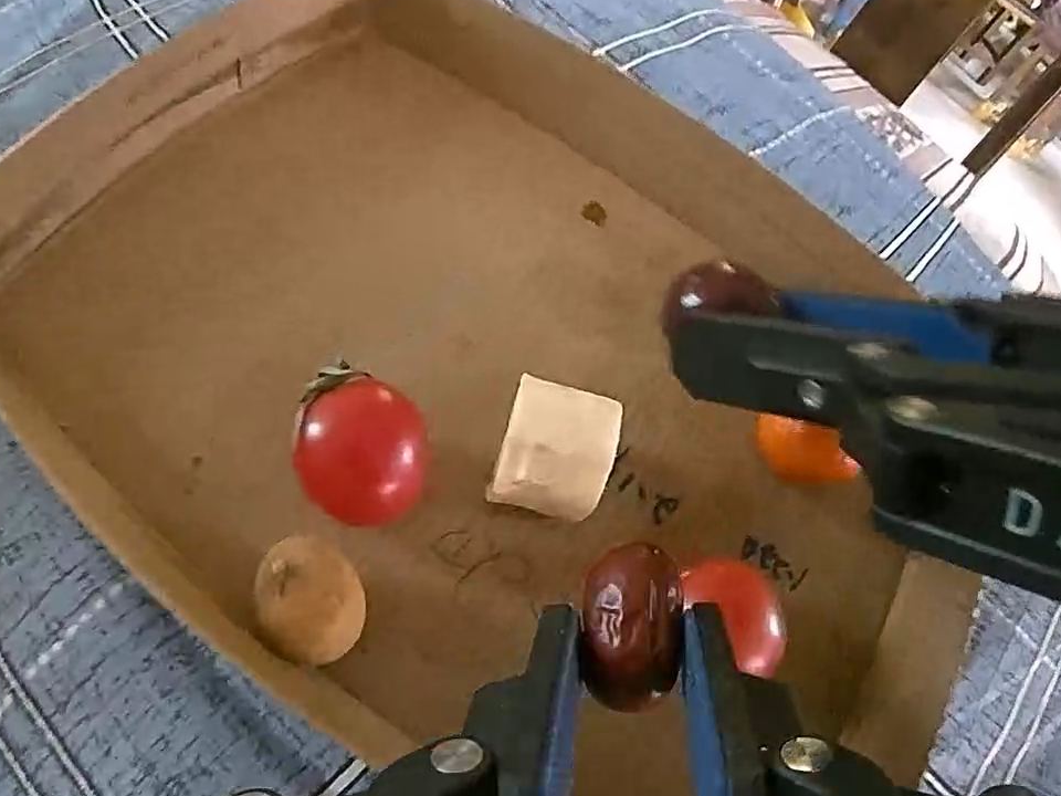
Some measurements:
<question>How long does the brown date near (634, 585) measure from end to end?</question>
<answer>30 mm.</answer>
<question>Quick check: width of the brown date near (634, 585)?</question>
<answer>roughly 17 mm</answer>
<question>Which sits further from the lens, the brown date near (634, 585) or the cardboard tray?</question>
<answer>The cardboard tray is the more distant one.</answer>
